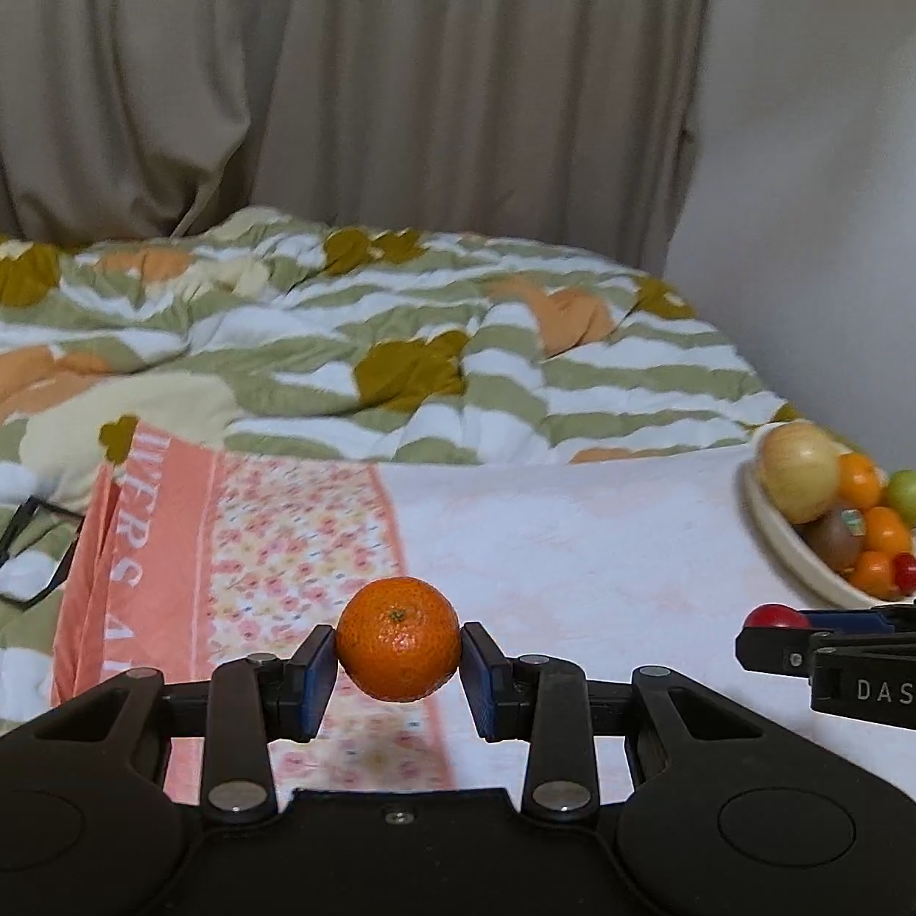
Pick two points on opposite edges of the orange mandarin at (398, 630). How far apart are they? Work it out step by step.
Physical size ≈ 3.4 cm
Edge pixels: (398, 576), (398, 703)
Size in pixels = 703 − 576 = 127 px
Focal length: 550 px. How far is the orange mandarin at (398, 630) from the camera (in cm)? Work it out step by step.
Distance from the camera = focal length × physical size / size in pixels = 550 × 3.4 / 127 = 14.7 cm
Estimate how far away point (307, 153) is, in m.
1.07
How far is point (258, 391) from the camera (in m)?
0.67
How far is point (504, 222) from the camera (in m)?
1.29
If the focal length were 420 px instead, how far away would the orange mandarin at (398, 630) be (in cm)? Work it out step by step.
Distance from the camera = focal length × physical size / size in pixels = 420 × 3.4 / 127 = 11.2 cm
